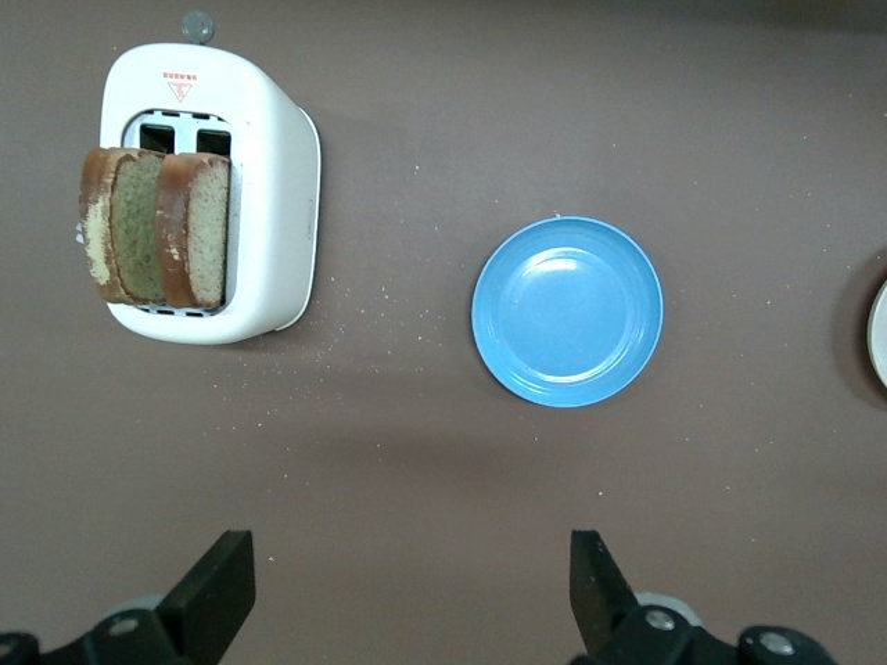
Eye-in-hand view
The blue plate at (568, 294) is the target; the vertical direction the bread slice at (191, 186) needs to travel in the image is down.
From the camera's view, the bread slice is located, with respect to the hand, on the left.
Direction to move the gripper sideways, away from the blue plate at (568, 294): left.
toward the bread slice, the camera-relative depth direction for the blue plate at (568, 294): closer
